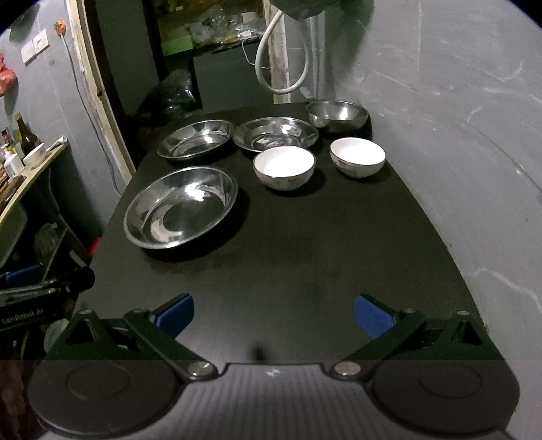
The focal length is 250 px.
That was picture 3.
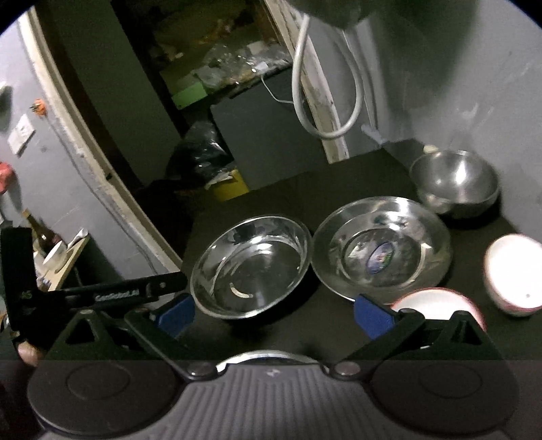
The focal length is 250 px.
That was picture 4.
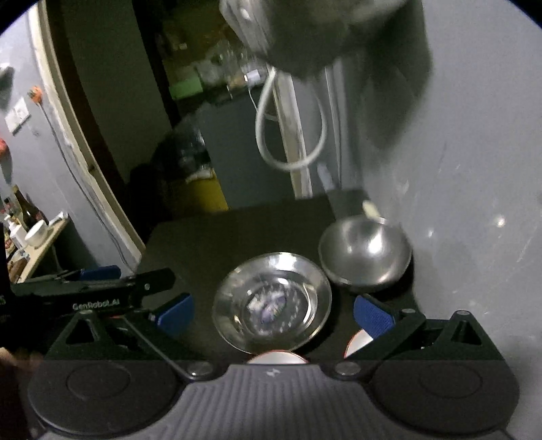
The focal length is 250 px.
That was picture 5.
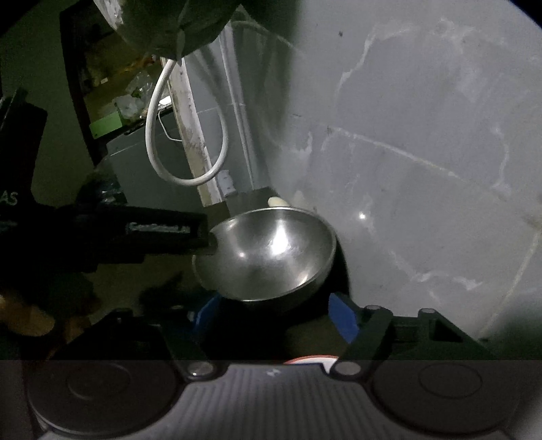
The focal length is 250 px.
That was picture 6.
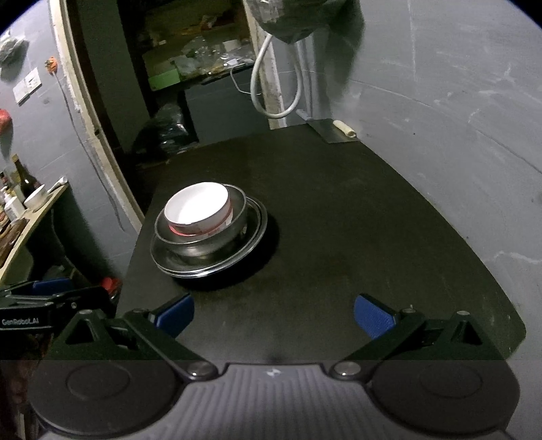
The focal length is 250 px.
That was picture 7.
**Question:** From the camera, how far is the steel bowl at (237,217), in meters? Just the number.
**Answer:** 0.300

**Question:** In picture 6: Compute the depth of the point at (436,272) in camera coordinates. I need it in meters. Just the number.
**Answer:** 0.101

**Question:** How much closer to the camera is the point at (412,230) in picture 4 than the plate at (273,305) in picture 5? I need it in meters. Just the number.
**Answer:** 0.077

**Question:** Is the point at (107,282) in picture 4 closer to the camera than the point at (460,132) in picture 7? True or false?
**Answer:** false

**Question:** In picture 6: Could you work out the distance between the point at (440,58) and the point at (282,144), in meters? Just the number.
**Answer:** 0.234

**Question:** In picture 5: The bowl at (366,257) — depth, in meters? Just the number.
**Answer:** 0.339

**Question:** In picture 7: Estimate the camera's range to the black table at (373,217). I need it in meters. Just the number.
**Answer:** 0.337

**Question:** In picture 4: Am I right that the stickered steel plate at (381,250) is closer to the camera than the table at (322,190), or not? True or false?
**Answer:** true

